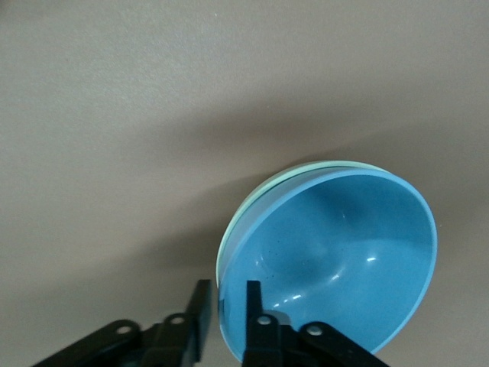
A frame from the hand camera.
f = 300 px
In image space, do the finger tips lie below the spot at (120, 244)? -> yes
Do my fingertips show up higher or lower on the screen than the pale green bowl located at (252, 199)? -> lower
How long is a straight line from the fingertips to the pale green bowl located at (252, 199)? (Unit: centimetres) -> 5.8
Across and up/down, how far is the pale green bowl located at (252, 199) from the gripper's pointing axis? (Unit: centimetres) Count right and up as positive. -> (1.4, 5.3)
